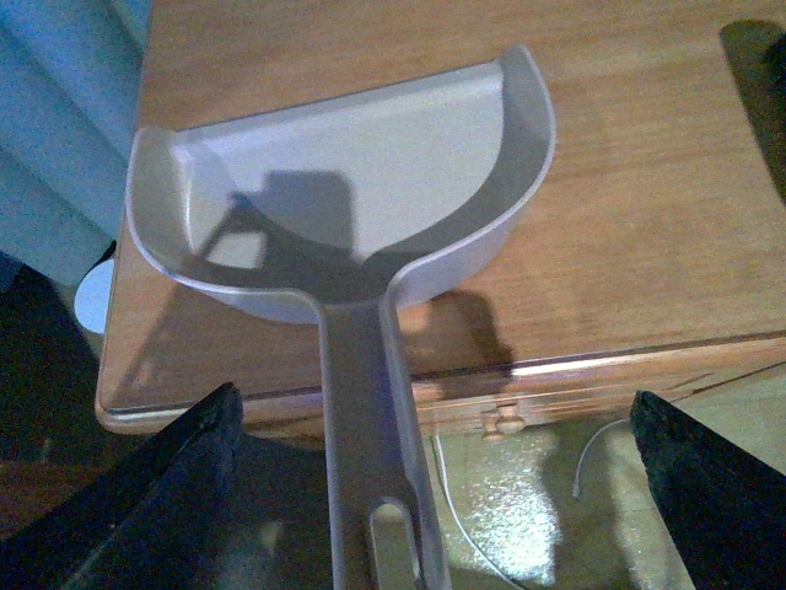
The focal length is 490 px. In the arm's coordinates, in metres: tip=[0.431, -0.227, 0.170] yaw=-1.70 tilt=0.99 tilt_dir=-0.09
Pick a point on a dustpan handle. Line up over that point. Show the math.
Dustpan handle: at (370, 467)
Going straight down, the gripper lands at: (426, 451)
Error right in the image ≈ -0.019 m
Error up in the image ≈ -0.003 m
Image right, in the arm's axes = (cos(yaw), sin(yaw)) = (cos(-1.70), sin(-1.70)) = (-0.129, -0.992)
Image up, in the arm's axes = (-sin(yaw), cos(yaw)) = (0.992, -0.129)
Move = error right × image right + error up × image up = -0.019 × (-0.129, -0.992) + (-0.003) × (0.992, -0.129) = (-0.001, 0.019) m
Goal = tip + move = (0.431, -0.227) + (-0.001, 0.019) = (0.430, -0.208) m
Distance to move = √((-0.001)² + 0.019²) = 0.019 m
Lined up before moving (within 0.02 m)? 0.019 < 0.02, so yes
